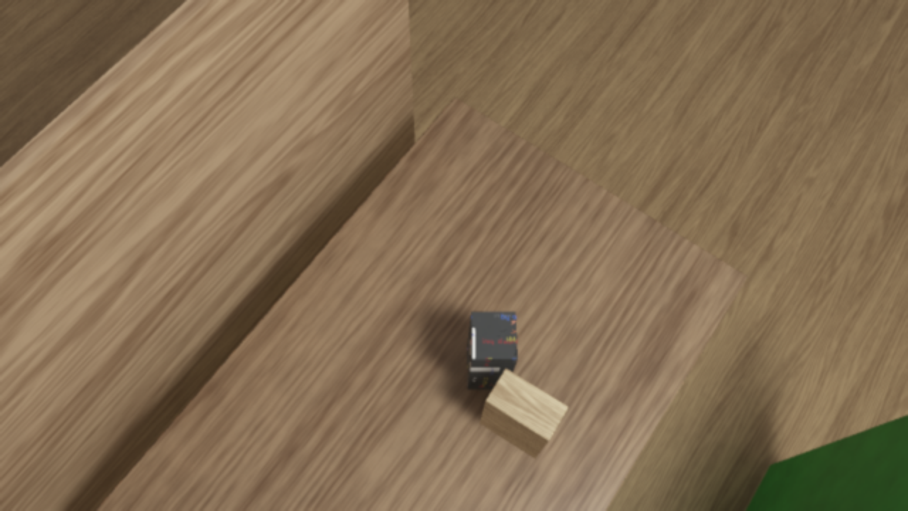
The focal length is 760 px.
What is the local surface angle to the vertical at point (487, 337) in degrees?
90
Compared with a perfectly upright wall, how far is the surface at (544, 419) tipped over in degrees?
90
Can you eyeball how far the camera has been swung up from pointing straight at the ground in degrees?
23
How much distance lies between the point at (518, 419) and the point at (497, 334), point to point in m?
0.11
